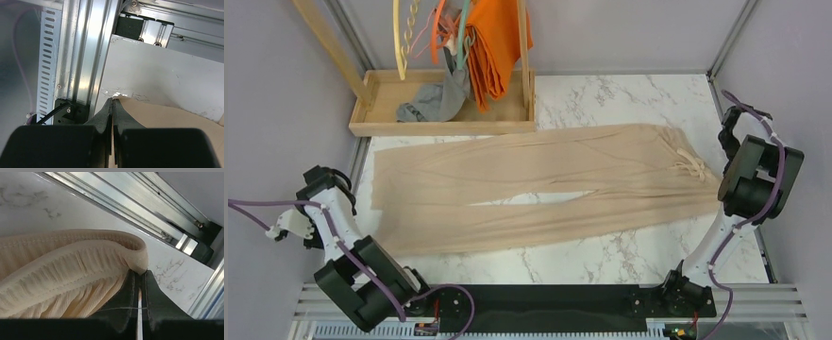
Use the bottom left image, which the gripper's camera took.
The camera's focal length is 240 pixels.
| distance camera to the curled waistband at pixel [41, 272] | 6.1 inches |
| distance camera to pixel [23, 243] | 5.9 inches |
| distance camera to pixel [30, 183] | 5.6 inches |
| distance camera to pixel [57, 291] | 6.4 inches |
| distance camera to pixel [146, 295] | 3.9 inches |
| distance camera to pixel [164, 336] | 1.3 inches |
